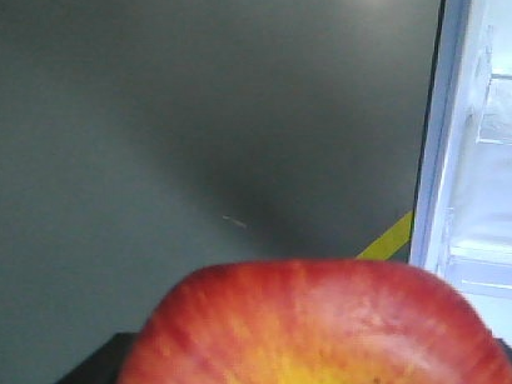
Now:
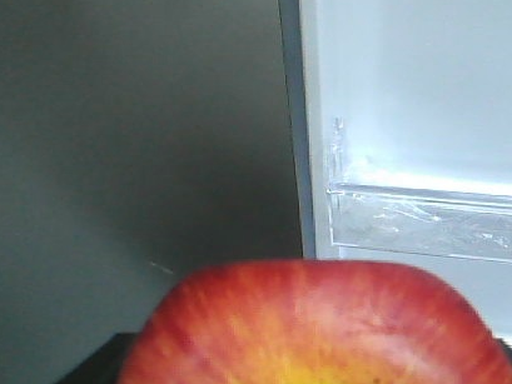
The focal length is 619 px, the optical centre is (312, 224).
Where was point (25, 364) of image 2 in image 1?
[119, 301]
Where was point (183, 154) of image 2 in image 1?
[251, 117]
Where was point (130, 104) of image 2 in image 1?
[198, 72]
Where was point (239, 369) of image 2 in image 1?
moved
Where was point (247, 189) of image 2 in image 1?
[314, 149]
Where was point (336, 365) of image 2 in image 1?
moved
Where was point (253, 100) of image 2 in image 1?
[315, 69]
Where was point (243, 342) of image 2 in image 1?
moved
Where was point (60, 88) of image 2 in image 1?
[130, 56]
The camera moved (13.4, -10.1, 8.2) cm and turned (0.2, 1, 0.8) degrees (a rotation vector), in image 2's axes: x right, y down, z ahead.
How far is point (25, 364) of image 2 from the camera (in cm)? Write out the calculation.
Match in image 1: (119, 301)
Lens distortion: small
Corrected for the turn = (119, 301) rotated by (-0.2, -1, -0.8) degrees = (108, 306)
Shift in x = 108 - 25 = 83 px
Pixels from centre = 108 - 312 = -204 px
Depth = (focal length * move right - pixels from centre * move ahead) / shift = (619 * 13.4 - (-204) * 8.2) / 83 = (8294.6 - (-1672.8)) / 83 = 9967.4 / 83 = 120.1 cm
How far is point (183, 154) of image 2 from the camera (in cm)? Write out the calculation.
Match in image 1: (251, 117)
Lens distortion: small
Corrected for the turn = (251, 117) rotated by (-0.2, -1, -0.8) degrees = (239, 120)
Shift in x = 239 - 183 = 56 px
Pixels from centre = 239 - 312 = -73 px
Depth = (focal length * move right - pixels from centre * move ahead) / shift = (619 * 13.4 - (-73) * 8.2) / 56 = (8294.6 - (-598.6)) / 56 = 8893.2 / 56 = 158.8 cm
